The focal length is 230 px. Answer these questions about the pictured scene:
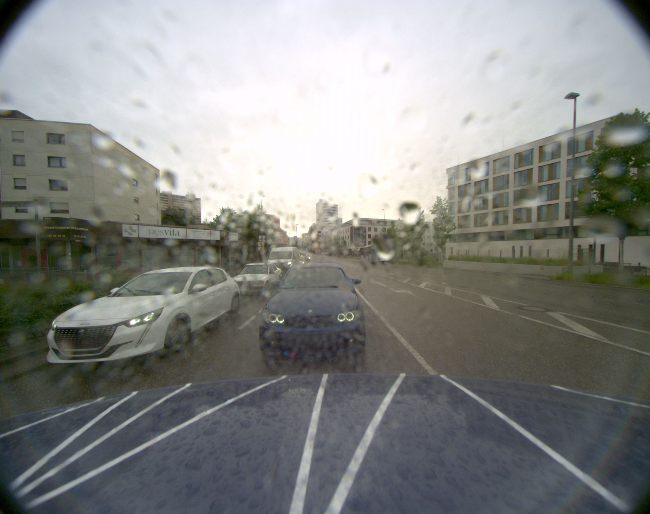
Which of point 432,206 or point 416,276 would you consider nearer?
point 416,276

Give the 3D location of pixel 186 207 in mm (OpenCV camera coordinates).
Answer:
(-45358, -16823, 73881)

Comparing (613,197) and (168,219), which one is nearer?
(613,197)

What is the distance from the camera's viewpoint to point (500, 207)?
141 feet

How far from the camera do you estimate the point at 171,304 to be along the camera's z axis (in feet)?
13.5

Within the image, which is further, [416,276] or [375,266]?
[375,266]

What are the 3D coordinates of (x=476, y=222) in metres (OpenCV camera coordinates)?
(30.73, -7.49, 46.58)

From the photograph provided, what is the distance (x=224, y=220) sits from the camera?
1833 inches

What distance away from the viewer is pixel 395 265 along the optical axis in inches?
1180

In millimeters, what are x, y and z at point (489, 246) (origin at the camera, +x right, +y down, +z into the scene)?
(31948, -2618, 44576)

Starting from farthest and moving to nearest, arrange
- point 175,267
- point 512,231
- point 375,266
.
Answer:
point 512,231 > point 375,266 > point 175,267

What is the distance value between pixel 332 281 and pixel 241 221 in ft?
140

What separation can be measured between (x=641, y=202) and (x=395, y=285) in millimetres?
11147

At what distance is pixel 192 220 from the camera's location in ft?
225

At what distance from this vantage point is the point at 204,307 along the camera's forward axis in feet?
15.9

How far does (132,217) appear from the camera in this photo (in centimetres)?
3485

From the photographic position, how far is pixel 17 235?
13456mm

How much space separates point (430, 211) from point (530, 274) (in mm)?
11503

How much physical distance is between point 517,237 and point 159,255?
53044 mm

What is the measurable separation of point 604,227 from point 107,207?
46.8 meters

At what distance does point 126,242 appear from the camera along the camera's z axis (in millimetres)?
15846

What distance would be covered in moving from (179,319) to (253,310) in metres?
3.50

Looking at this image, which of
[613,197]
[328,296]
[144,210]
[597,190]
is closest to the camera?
[328,296]
